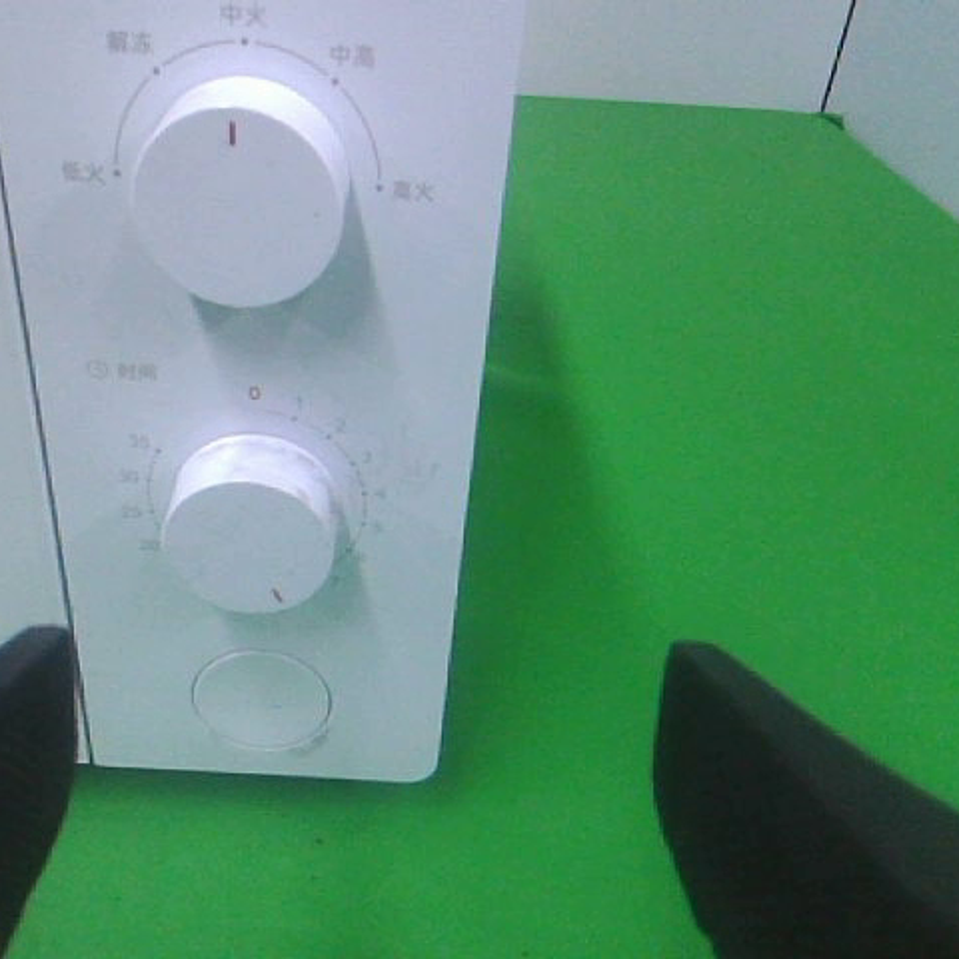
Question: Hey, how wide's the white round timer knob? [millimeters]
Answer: Around 36 mm, I'd say.

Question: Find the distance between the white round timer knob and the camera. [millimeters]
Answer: The camera is 204 mm from the white round timer knob.

